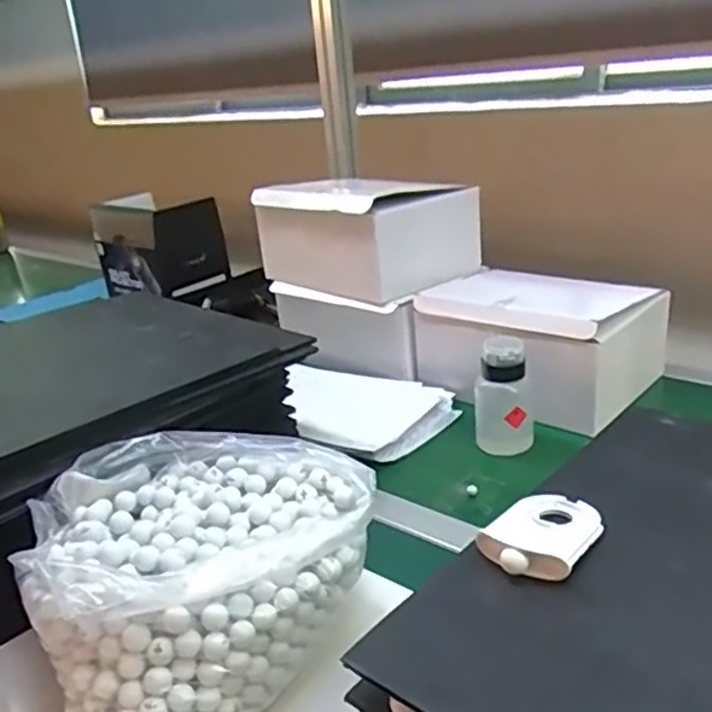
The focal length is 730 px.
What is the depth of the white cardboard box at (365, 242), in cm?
98.2
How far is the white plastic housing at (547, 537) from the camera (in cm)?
44.7
